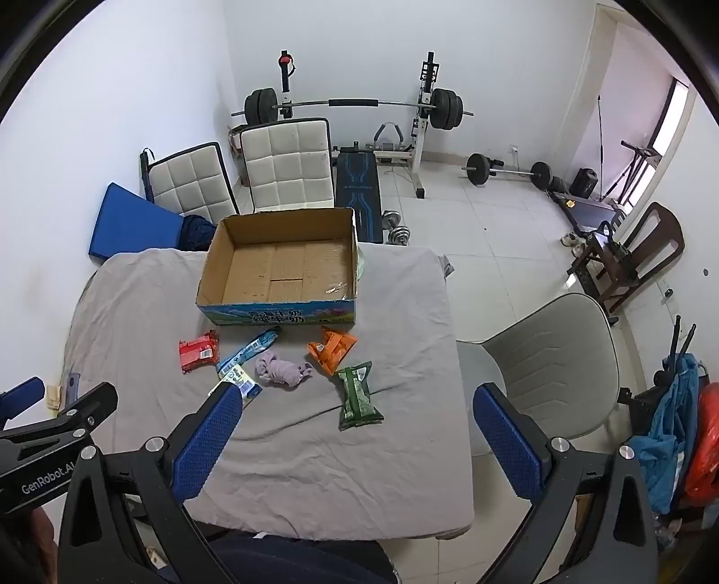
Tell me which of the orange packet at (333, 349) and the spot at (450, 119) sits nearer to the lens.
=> the orange packet at (333, 349)
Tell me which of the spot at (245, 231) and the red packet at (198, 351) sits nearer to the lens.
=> the red packet at (198, 351)
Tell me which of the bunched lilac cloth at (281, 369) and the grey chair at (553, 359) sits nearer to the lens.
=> the bunched lilac cloth
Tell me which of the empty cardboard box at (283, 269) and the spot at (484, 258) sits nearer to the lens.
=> the empty cardboard box at (283, 269)
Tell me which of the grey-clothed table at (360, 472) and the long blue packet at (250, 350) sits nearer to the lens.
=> the grey-clothed table
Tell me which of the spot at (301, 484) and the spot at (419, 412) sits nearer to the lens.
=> the spot at (301, 484)
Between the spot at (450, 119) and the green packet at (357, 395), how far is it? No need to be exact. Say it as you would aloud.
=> one hundred seventy-four centimetres
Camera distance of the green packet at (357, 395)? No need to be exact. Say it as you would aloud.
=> forty-seven centimetres
